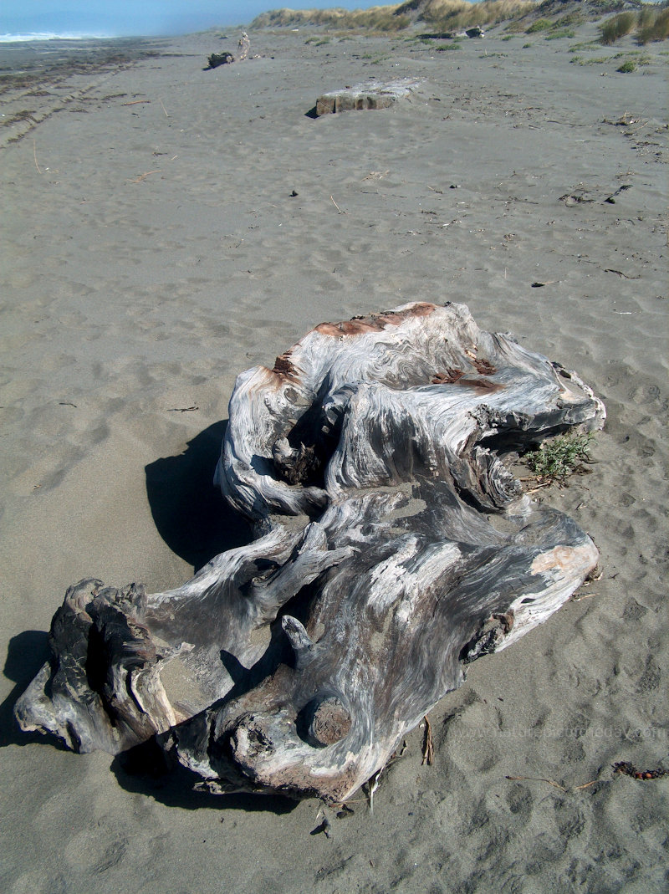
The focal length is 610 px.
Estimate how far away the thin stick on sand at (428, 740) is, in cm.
235.2
